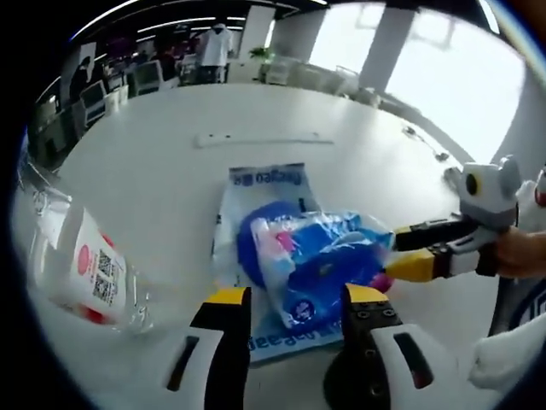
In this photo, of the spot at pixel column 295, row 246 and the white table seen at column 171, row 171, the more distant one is the white table seen at column 171, row 171.
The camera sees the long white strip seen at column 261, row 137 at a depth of 12.9in.
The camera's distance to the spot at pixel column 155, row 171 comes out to 8.3in.
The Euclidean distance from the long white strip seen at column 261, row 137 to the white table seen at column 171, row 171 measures 7.1in.
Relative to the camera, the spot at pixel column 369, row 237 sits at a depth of 6.7in.
